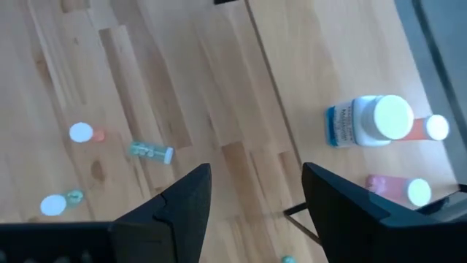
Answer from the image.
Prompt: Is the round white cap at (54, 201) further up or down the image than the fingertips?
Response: down

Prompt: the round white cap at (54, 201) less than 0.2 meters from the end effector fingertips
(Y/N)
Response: N

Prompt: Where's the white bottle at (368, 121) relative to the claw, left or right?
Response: right

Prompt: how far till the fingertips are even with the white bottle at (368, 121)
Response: 0.103 meters

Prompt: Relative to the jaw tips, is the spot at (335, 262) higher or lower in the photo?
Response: lower

